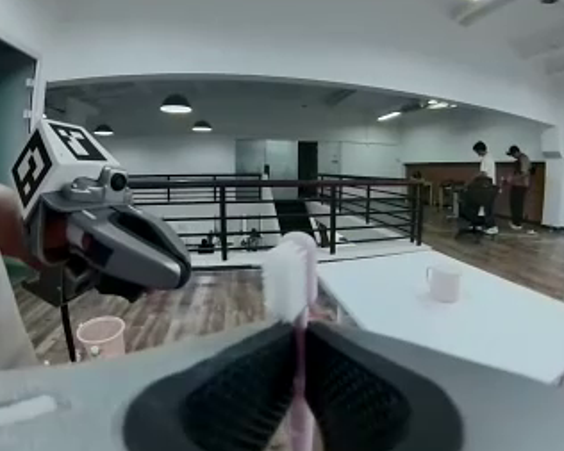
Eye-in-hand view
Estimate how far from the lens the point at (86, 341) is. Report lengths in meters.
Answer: Roughly 1.205 m.
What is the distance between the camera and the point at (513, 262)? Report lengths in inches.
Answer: Roughly 106.1 in.
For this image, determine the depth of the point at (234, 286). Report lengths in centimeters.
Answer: Roughly 253.0 cm.
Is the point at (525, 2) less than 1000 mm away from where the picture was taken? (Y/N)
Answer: N.
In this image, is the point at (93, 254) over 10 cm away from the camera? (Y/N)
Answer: Y.
